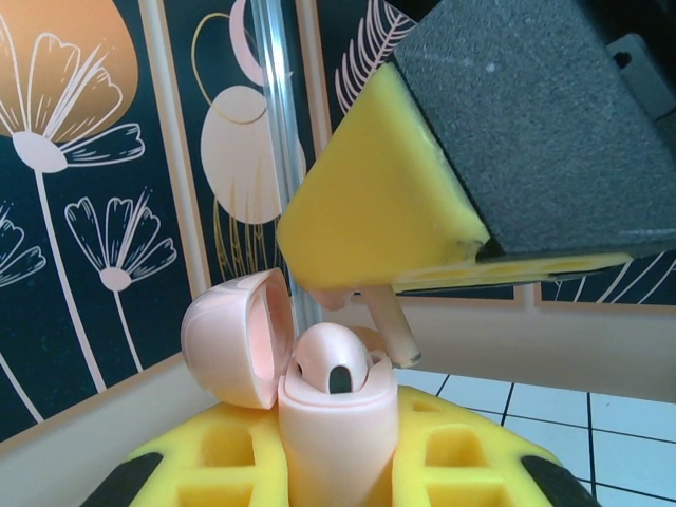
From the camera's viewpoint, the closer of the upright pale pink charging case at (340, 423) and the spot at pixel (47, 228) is the upright pale pink charging case at (340, 423).
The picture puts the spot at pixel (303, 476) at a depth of 6.4 cm.
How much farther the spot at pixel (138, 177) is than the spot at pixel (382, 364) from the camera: 50.2 cm.
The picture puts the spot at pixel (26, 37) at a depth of 46.1 cm.
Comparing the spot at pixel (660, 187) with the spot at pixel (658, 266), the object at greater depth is the spot at pixel (658, 266).
